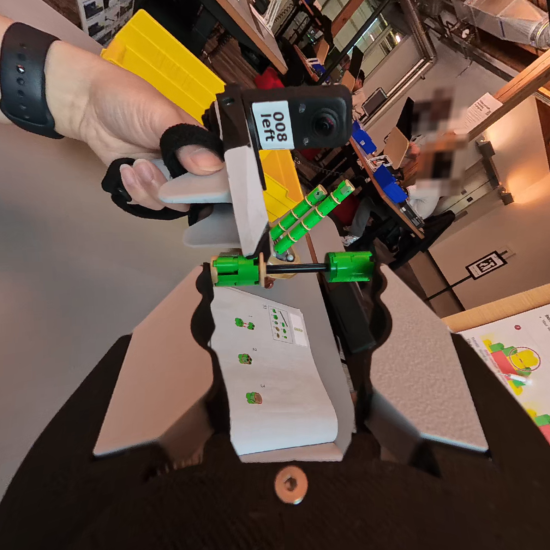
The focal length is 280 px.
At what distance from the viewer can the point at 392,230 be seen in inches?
109.44

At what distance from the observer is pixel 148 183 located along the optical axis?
197 mm

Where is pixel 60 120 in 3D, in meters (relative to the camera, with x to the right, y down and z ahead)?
(-0.150, -0.108, 0.218)

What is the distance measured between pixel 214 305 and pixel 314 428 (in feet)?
0.610

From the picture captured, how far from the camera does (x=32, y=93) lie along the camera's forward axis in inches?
8.04

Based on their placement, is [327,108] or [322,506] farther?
[327,108]

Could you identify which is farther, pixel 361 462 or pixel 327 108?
pixel 327 108

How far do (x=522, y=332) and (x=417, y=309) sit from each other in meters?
0.361

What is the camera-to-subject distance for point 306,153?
12.937 ft

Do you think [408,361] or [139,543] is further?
[408,361]

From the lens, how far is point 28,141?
306mm

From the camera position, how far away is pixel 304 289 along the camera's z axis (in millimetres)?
511

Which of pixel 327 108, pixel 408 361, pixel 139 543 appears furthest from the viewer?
pixel 327 108

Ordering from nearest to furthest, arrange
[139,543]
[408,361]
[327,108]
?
1. [139,543]
2. [408,361]
3. [327,108]

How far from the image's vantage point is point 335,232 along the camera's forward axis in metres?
0.812

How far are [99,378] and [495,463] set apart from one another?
0.308ft

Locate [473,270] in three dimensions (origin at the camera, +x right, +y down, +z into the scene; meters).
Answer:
(2.049, -0.042, 2.774)

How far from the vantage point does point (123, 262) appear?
0.977 ft

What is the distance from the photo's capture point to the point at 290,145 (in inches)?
10.00

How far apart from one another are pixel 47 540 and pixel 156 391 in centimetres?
2.9

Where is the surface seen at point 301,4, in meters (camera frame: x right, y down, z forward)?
(0.476, -4.518, 4.941)

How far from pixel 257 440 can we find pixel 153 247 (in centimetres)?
23.3

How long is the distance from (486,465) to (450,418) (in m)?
0.010
